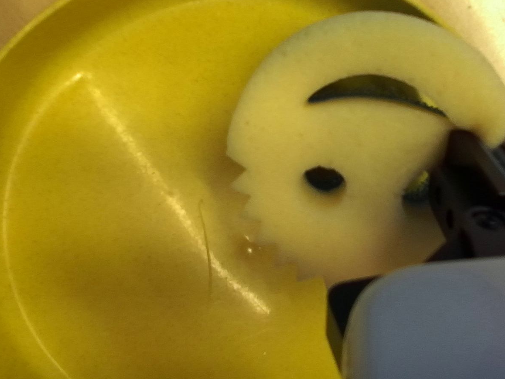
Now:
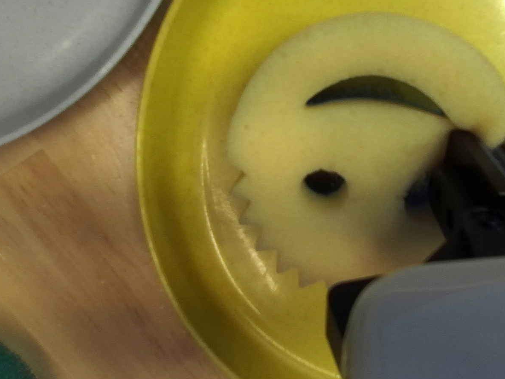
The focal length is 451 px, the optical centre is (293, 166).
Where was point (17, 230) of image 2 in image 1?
out of view
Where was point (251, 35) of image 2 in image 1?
[50, 145]
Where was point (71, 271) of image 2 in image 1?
out of view
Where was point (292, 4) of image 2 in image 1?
[84, 115]
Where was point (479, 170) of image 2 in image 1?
on the gripper
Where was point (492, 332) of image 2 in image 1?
on the gripper
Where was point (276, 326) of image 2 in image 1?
out of view
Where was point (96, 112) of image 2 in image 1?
out of view
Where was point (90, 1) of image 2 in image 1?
out of view
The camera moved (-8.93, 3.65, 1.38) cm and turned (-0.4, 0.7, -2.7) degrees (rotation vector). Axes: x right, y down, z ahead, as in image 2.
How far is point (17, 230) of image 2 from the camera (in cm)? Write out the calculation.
In image 1: out of view, so can't triangulate
Estimated depth ≈ 19.2 cm
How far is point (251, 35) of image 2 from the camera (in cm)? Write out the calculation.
In image 1: (50, 145)
Lens distortion: small
Corrected for the turn = (50, 145) rotated by (0.4, -0.7, 2.7) degrees = (44, 130)
Parallax in x = 44 - 251 = -207 px
Pixels from centre = 44 - 293 = -249 px
Depth = (focal length · move right - pixels from centre · move ahead) / parallax = (451 · (-8.93) - (-249) · 1.38) / (-207) = (-4027.43 - (-343.62)) / (-207) = -3683.81 / (-207) = 17.8 cm
